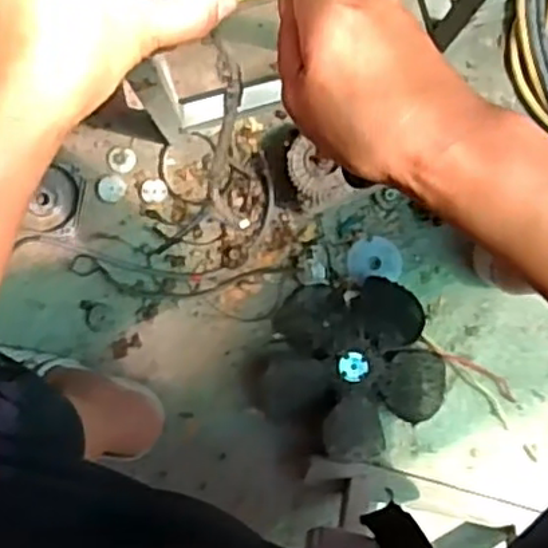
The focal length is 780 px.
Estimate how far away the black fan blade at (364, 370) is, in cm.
84.8
